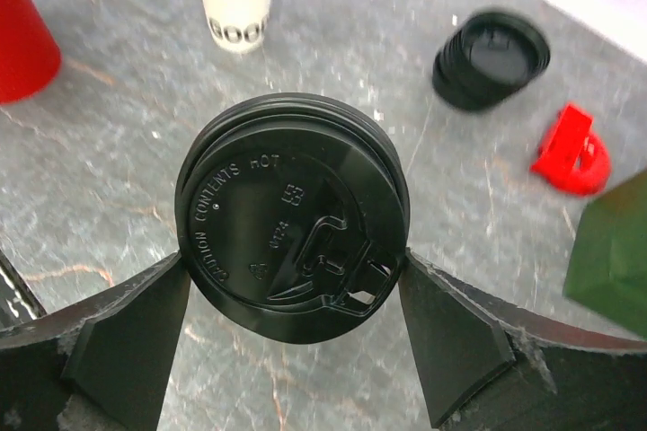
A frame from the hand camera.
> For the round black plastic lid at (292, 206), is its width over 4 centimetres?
Yes.
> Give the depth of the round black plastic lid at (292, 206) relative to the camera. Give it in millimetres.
126 millimetres.
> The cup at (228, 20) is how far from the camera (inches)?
15.5 inches.
